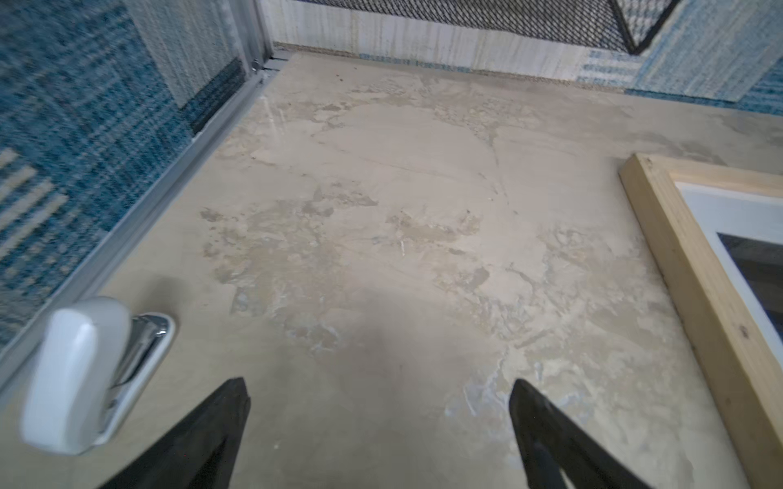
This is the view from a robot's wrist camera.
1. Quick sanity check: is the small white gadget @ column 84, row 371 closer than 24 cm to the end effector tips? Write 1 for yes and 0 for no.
1
